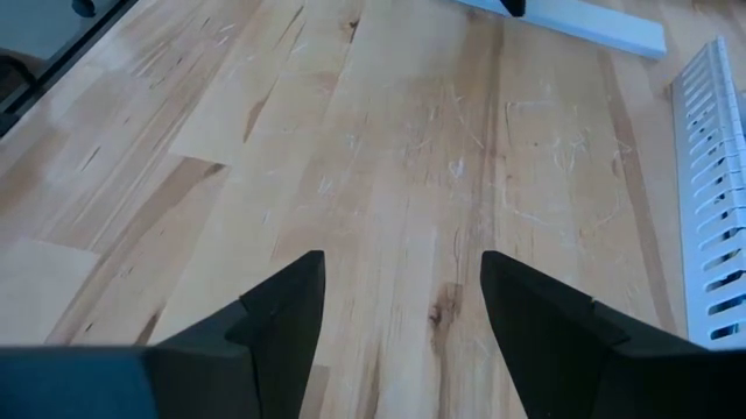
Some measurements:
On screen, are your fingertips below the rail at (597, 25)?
Yes.

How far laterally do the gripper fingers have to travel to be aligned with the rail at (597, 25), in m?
0.206 m right, more or less.

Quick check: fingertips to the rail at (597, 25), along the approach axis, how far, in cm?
30.9 cm forward.

